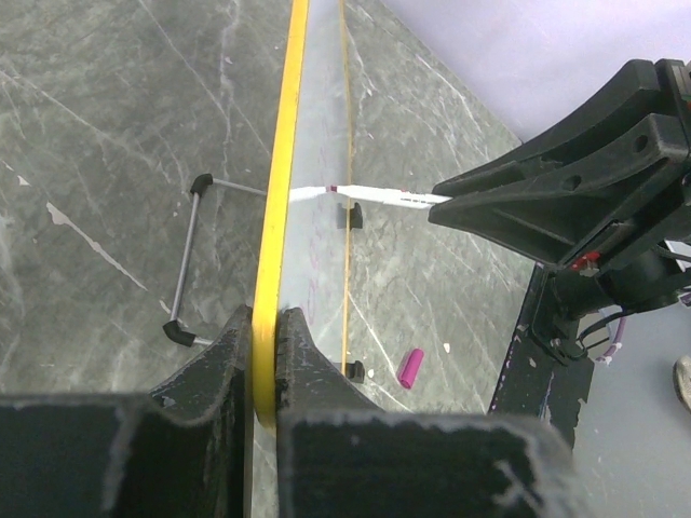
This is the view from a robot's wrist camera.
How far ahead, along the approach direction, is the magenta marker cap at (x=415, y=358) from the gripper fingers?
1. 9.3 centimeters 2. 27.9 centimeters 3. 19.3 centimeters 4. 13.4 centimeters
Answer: 4. 13.4 centimeters
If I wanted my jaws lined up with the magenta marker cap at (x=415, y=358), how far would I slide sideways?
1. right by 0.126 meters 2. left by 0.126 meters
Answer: 1. right by 0.126 meters
